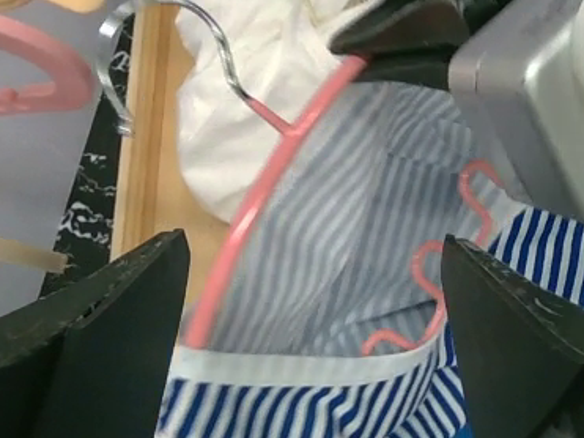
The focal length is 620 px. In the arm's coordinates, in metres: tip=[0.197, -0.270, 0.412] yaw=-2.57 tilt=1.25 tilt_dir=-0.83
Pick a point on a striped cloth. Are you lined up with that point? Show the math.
Striped cloth: at (375, 172)
Going straight down, the gripper lands at: (542, 347)
Gap right in the image ≈ -0.031 m
Gap up in the image ≈ 0.063 m
Image right, in the arm's axes = (cos(yaw), sin(yaw)) = (cos(-2.57), sin(-2.57)) = (-0.841, -0.541)
Image up, in the arm's axes = (-sin(yaw), cos(yaw)) = (0.541, -0.841)
Move = gap right × image right + gap up × image up = -0.031 × (-0.841, -0.541) + 0.063 × (0.541, -0.841) = (0.060, -0.036) m
Goal = tip + move = (0.197, -0.270) + (0.060, -0.036) = (0.257, -0.306) m
Length of the move = √(0.060² + (-0.036)²) = 0.070 m
Lined up (within 0.02 m)? 0.070 ≥ 0.02, so no
